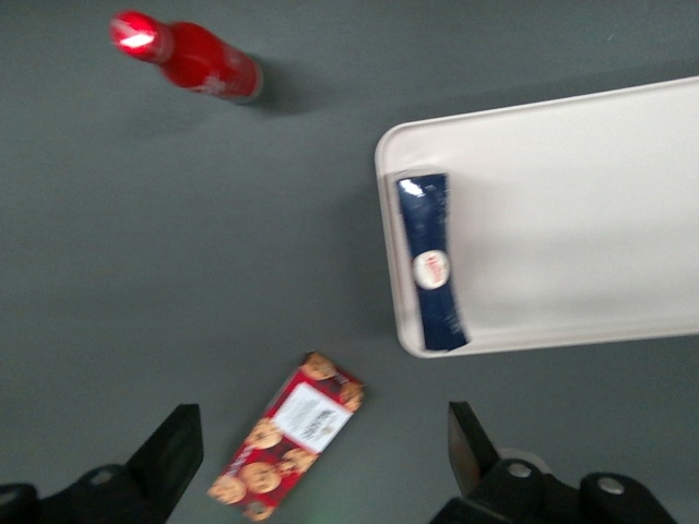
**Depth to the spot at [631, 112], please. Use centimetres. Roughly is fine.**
41 cm

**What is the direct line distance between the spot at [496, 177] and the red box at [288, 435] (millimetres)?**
377 mm

